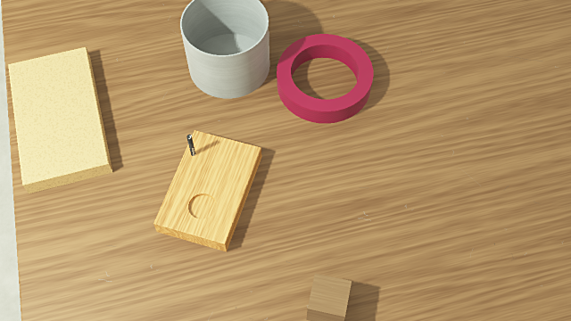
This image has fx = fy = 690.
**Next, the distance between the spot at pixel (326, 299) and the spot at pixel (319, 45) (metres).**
0.30

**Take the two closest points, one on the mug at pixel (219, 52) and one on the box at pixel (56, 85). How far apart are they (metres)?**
0.11

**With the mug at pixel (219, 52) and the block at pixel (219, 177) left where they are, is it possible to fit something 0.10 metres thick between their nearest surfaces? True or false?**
False

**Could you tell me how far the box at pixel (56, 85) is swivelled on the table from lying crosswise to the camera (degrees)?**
73

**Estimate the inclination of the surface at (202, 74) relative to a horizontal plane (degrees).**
90

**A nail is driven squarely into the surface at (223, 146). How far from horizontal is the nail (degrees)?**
90

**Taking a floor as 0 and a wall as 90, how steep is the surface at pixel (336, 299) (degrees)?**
0

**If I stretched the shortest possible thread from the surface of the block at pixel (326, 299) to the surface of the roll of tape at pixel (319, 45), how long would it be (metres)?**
0.19

